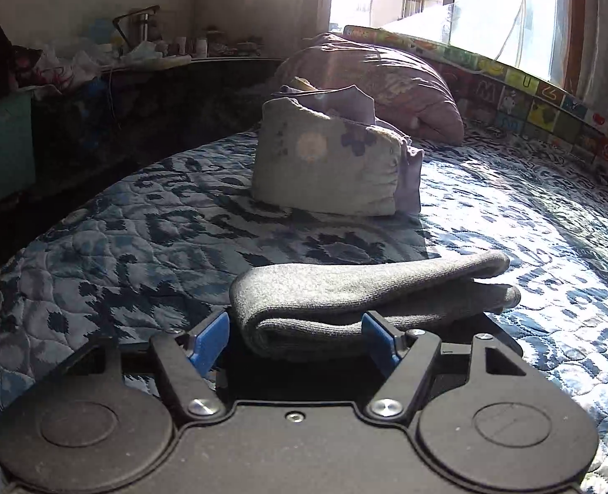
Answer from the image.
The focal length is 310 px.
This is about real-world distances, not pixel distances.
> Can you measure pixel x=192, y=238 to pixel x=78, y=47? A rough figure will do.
From pixel x=192, y=238 to pixel x=78, y=47 it is 41in.
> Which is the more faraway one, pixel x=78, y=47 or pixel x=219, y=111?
Comparing pixel x=219, y=111 and pixel x=78, y=47, the more distant object is pixel x=219, y=111.
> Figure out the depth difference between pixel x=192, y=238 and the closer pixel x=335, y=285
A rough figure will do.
From the viewpoint, pixel x=192, y=238 is farther than pixel x=335, y=285 by approximately 5in.
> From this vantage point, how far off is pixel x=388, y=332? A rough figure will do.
Measured from the camera, pixel x=388, y=332 is 4in away.
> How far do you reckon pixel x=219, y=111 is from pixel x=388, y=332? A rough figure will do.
Straight-line distance, pixel x=219, y=111 to pixel x=388, y=332: 53in.
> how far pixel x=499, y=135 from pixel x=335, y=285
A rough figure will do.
As the crow flies, pixel x=499, y=135 to pixel x=335, y=285 is 61in.
